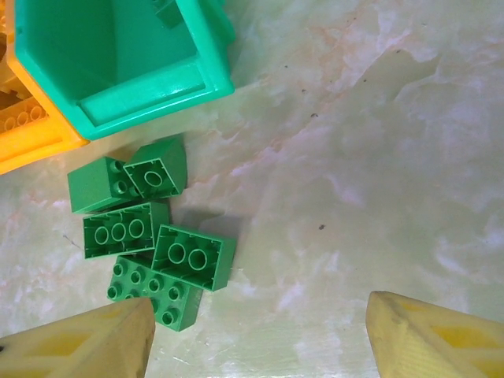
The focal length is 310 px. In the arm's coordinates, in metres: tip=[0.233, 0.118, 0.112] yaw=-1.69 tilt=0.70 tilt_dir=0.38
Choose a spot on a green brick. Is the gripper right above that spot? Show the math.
Green brick: pixel (193, 257)
Spot straight below the gripper: (322, 274)
Gap right in the image ≈ -0.076 m
Gap up in the image ≈ 0.011 m
Image right, in the arm's axes = (cos(yaw), sin(yaw)) = (cos(-1.69), sin(-1.69)) = (-0.119, -0.993)
Image up, in the arm's axes = (-sin(yaw), cos(yaw)) = (0.993, -0.119)
Move = gap right · image right + gap up · image up = -0.076 · (-0.119, -0.993) + 0.011 · (0.993, -0.119) = (0.020, 0.074) m
New position = tip + move = (0.233, 0.118) + (0.020, 0.074) = (0.253, 0.192) m
Length of the move = √(0.020² + 0.074²) = 0.077 m
Lined up (within 0.02 m)? 0.077 ≥ 0.02, so no
